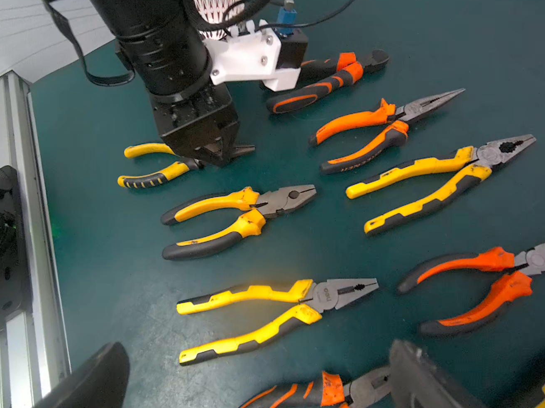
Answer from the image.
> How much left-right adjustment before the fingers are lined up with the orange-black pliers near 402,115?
Right 0.157 m.
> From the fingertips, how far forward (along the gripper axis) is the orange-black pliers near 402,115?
0.250 m.
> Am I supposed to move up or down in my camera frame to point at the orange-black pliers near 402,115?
Up.
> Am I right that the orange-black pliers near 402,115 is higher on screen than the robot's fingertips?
Yes.
